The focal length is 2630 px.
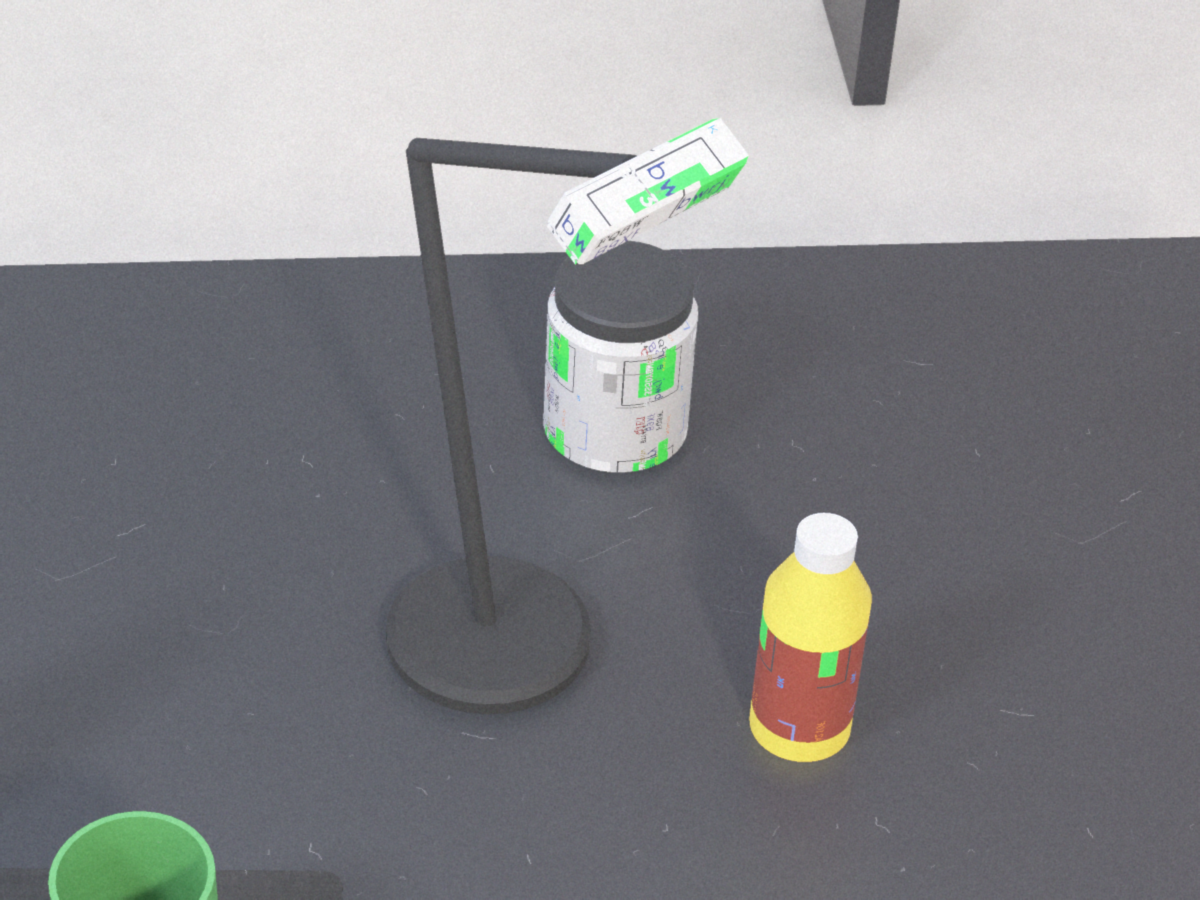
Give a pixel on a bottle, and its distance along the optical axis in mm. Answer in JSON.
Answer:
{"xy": [811, 644], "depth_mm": 1321}

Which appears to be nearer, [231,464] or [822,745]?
[822,745]

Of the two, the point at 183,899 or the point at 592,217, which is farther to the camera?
the point at 183,899

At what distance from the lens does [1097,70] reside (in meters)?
2.985

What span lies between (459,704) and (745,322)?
14.77 inches

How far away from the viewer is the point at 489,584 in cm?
140.6

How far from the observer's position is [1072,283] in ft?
5.547

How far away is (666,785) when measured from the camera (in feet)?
4.478

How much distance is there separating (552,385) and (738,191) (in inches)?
51.20

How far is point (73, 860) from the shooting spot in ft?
3.871

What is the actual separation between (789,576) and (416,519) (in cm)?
27.3

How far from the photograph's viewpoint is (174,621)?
1435 mm

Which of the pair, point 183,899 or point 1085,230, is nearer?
point 183,899

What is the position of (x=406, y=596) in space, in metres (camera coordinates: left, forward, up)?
(0.105, 1.432, -0.080)

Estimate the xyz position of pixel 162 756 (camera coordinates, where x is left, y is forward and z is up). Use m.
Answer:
(0.227, 1.364, -0.159)

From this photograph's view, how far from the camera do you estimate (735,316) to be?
1.651 metres

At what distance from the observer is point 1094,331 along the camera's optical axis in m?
1.656

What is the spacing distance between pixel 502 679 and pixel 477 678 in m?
0.013
